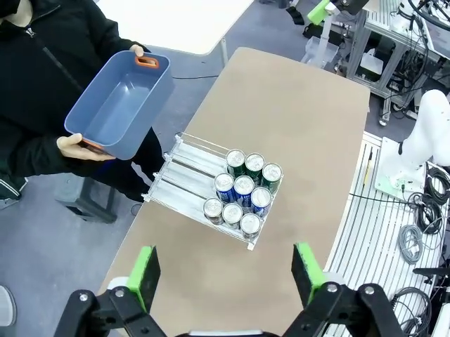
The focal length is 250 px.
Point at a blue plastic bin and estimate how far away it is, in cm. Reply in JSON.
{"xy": [114, 112], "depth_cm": 65.8}
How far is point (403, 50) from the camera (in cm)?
129.7
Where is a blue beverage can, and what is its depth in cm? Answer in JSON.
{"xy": [261, 196], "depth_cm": 61.7}
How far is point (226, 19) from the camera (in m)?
1.127
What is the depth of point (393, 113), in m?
1.806
